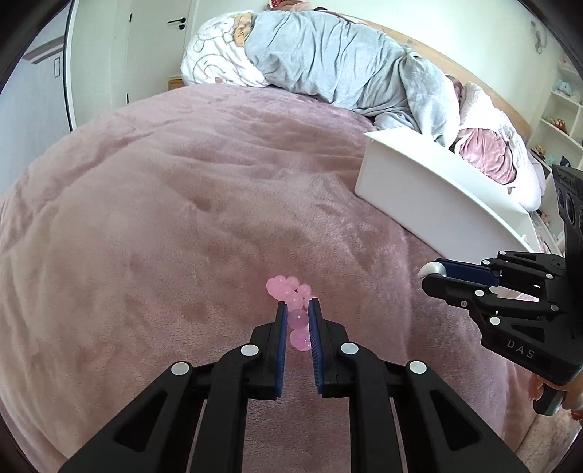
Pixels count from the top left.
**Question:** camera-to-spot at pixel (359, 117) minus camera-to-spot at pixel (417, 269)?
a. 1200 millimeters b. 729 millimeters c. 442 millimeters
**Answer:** c.

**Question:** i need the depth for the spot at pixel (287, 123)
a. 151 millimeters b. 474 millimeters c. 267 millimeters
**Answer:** b.

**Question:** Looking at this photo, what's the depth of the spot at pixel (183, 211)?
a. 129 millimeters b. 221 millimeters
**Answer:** b.

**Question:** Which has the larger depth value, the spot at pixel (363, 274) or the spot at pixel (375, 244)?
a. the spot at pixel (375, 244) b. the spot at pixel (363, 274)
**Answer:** a.

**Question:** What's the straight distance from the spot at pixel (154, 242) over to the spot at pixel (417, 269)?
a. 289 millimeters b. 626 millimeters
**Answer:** a.

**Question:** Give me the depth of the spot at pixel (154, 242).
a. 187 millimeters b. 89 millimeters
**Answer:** a.

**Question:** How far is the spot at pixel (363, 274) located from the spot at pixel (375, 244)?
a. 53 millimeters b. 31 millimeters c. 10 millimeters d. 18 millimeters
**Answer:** a.

